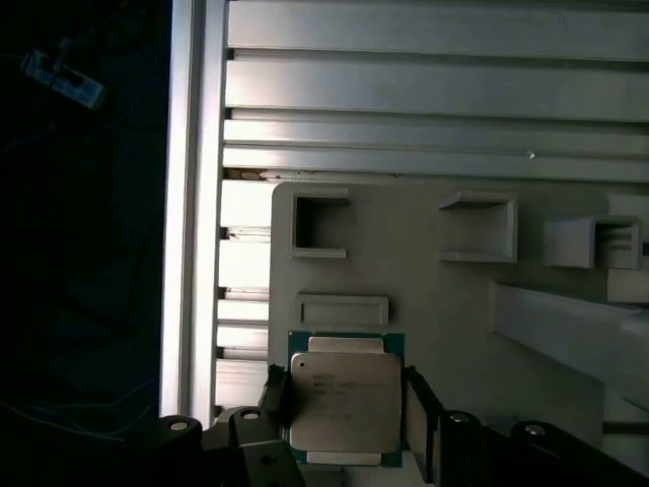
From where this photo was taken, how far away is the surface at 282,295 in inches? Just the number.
10.2
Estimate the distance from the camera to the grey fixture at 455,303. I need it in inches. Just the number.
10.1
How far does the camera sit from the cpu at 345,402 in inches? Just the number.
5.9
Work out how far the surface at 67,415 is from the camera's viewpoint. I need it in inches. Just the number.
43.8
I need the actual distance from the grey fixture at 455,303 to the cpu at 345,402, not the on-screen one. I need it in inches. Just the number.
5.2
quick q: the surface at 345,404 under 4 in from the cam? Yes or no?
no
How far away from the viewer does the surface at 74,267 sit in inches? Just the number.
43.2
